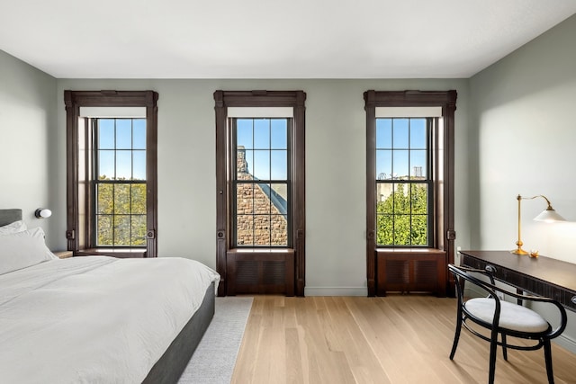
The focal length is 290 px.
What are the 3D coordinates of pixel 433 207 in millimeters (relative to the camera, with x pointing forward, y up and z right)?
(4020, -212, 2018)

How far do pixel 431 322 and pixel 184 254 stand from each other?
3077mm

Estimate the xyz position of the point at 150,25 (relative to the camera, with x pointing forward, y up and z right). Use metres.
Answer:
(2.63, 1.51, -1.25)

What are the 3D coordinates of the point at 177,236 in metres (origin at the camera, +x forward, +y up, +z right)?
(3.88, -0.60, -1.48)

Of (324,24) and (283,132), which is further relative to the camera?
(283,132)

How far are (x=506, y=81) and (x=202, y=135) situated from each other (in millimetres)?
3688

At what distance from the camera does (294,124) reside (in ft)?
12.6

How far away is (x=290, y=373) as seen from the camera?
2.20 meters

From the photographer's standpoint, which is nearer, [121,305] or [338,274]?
[121,305]

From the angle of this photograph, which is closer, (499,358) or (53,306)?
(53,306)

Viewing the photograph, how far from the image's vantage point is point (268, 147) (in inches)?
159

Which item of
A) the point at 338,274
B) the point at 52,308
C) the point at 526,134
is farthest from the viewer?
the point at 338,274

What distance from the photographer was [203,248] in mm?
3877

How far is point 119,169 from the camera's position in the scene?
401 centimetres

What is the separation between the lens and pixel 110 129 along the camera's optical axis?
4.02 meters

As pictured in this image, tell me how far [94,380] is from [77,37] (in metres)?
3.09

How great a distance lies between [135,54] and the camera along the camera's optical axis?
3.19 meters

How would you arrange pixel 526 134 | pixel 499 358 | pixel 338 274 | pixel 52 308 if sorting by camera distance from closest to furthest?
pixel 52 308, pixel 499 358, pixel 526 134, pixel 338 274

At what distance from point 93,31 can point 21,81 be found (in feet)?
4.60

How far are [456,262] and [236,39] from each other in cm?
385

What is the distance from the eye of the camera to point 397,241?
4.04m

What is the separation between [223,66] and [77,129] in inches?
85.1

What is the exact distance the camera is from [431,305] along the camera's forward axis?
11.6 ft
